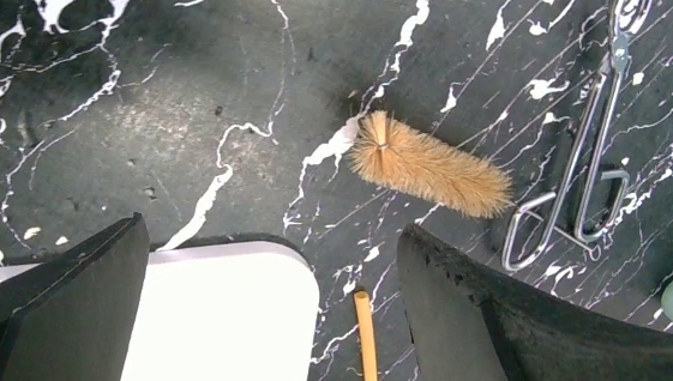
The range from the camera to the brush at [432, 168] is 0.216 meters.
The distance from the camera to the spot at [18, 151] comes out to 0.173 meters.
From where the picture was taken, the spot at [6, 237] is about 0.188 meters away.
